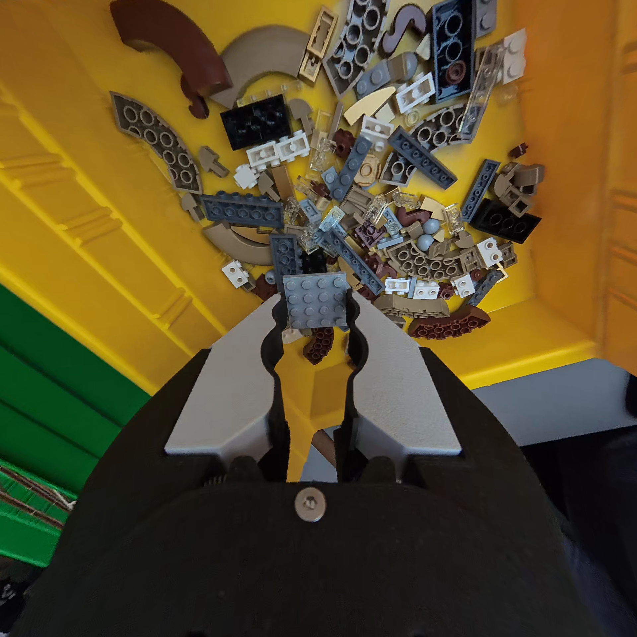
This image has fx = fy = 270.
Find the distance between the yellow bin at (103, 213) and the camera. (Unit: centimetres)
Approx. 12 centimetres
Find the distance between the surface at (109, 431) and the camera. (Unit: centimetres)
Approx. 20 centimetres
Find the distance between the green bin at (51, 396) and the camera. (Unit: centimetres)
Approx. 18 centimetres
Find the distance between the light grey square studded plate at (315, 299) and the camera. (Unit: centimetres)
Approx. 15 centimetres
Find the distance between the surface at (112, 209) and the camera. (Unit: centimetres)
Approx. 12 centimetres
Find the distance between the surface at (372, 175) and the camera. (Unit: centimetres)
Approx. 15 centimetres
